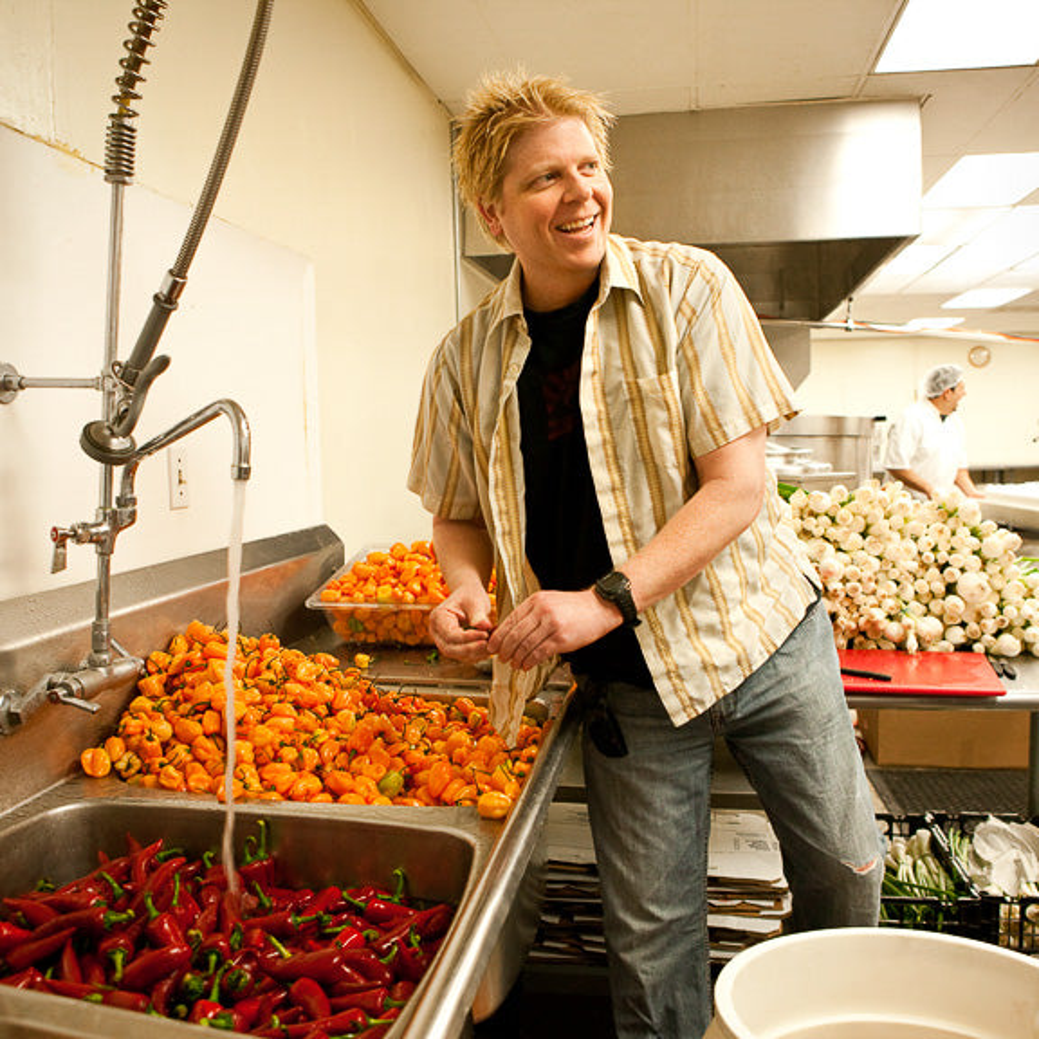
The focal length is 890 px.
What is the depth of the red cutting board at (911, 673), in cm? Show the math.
Edges: (840, 670), (998, 676)
Physical size ≈ 34.1 cm
Size in pixels = √((998 - 840)² + (676 - 670)²) = 158 px
Distance = focal length · physical size / size in pixels = 890 · 34.1 / 158 = 192.1 cm
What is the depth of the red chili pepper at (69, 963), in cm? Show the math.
Edges: (69, 939), (80, 983)
Physical size ≈ 5.4 cm
Size in pixels = √((80 - 69)² + (983 - 939)²) = 45 px
Distance = focal length · physical size / size in pixels = 890 · 5.4 / 45 = 106.8 cm
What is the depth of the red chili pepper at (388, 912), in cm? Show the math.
Edges: (366, 906), (410, 915)
Physical size ≈ 6.0 cm
Size in pixels = √((410 - 366)² + (915 - 906)²) = 45 px
Distance = focal length · physical size / size in pixels = 890 · 6.0 / 45 = 118.7 cm
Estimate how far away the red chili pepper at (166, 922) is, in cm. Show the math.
Edges: (148, 891), (172, 946)
Physical size ≈ 7.3 cm
Size in pixels = √((172 - 148)² + (946 - 891)²) = 60 px
Distance = focal length · physical size / size in pixels = 890 · 7.3 / 60 = 108.3 cm
